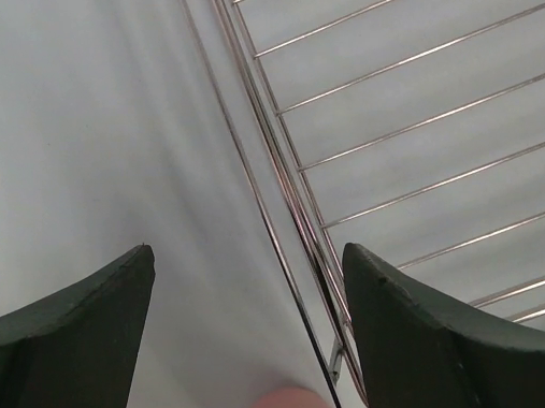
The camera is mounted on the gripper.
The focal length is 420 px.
Input: Estimate depth: the surface at column 99, row 47. Roughly is fine. Tell me briefly.
Output: 228 mm or so.
Input: Camera distance of the surface at column 377, row 153? Roughly is fine. Tell me briefly.
Output: Looks like 221 mm.
Input: Is the surface at column 534, row 249 nearer to the point the photo was taken from than the surface at column 5, row 321?
Output: no
